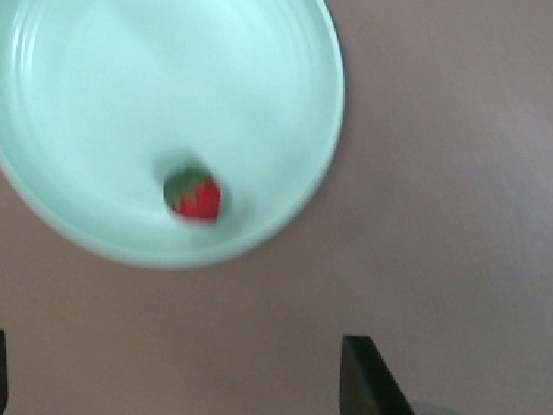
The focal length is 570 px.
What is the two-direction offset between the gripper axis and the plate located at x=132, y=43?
left 3.3 cm / up 10.9 cm
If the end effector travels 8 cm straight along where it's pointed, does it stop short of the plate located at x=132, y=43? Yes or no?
yes
